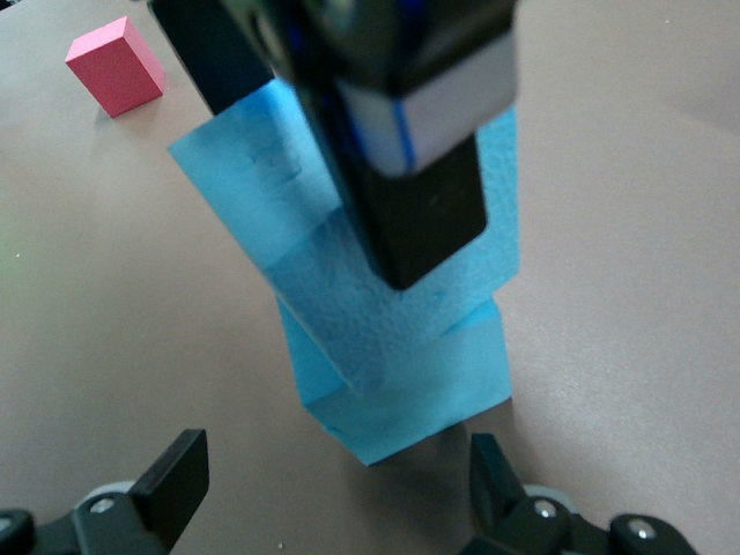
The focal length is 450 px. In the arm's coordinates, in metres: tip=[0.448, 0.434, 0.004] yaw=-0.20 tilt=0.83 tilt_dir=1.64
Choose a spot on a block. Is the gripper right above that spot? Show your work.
Block: at (111, 58)
Spot straight below the gripper: (343, 442)
Error right in the image ~ -0.226 m
Error up in the image ~ 0.370 m
Image right, in the arm's axes = (cos(yaw), sin(yaw)) = (cos(-0.20), sin(-0.20)) = (0.980, -0.199)
Image up, in the arm's axes = (-sin(yaw), cos(yaw)) = (0.199, 0.980)
Move = error right * image right + error up * image up = -0.226 * (0.980, -0.199) + 0.370 * (0.199, 0.980) = (-0.148, 0.408) m
Target = tip + move = (0.448, 0.434) + (-0.148, 0.408) = (0.300, 0.842) m
Length of the move = sqrt((-0.148)**2 + 0.408**2) = 0.434 m
Lined up (within 0.02 m)? 0.434 >= 0.02, so no
